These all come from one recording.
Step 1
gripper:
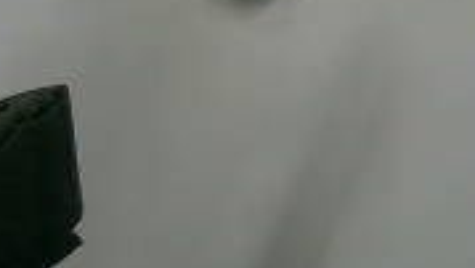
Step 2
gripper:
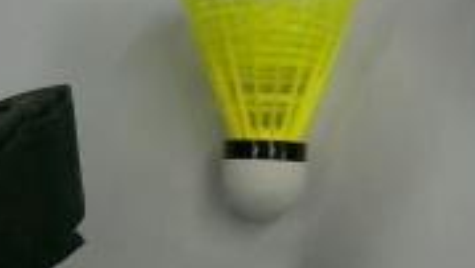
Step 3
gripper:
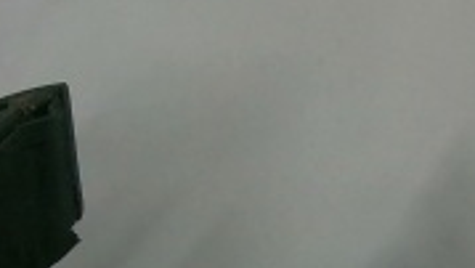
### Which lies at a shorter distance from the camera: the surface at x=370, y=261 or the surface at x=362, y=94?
The surface at x=370, y=261.

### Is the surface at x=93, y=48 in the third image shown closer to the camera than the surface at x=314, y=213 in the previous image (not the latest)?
Yes.

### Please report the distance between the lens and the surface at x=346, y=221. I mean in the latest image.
13.5 cm.

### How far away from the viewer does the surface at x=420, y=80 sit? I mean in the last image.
15.6 cm.

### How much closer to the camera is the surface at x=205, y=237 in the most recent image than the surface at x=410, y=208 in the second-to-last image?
6.2 cm.

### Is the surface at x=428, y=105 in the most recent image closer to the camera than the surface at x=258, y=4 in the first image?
Yes.

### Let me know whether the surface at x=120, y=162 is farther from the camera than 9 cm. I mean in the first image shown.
Yes.

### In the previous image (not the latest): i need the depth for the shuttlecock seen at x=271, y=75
17.2 cm.

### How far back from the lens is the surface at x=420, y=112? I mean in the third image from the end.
21.6 cm.

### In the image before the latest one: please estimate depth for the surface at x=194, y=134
20.4 cm.

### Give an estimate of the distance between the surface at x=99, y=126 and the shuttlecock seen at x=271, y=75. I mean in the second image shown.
6.8 cm.

